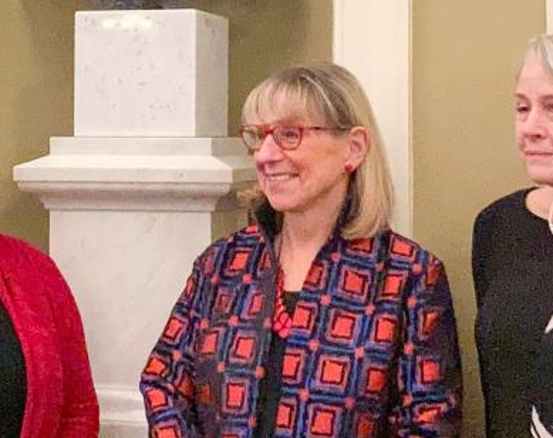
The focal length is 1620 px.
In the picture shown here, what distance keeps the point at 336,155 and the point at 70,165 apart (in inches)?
27.6

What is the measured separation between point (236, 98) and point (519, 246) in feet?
3.38

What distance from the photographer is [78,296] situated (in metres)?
3.28

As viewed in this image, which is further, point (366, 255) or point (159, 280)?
point (159, 280)

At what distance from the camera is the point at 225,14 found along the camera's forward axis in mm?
3568

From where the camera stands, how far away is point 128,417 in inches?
126

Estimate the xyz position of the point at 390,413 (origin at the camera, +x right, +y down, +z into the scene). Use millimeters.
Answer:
(187, 321, 2718)

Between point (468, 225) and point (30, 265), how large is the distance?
2.81 ft

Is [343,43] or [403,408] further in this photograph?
[343,43]

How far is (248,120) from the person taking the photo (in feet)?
9.10

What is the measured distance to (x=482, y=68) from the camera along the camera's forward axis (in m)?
3.18

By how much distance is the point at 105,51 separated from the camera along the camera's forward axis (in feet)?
10.8

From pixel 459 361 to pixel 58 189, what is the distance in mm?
951

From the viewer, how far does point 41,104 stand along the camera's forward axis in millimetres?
3604

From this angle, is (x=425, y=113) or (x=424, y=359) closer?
(x=424, y=359)

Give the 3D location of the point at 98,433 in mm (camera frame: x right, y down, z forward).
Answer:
(-339, 409, 3076)

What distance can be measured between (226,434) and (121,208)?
2.40 feet

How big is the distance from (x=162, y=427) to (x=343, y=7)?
98 centimetres

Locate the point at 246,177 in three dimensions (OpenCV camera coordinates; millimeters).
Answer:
(-61, -85, 3278)

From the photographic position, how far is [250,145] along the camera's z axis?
9.14ft

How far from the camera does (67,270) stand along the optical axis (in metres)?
3.29
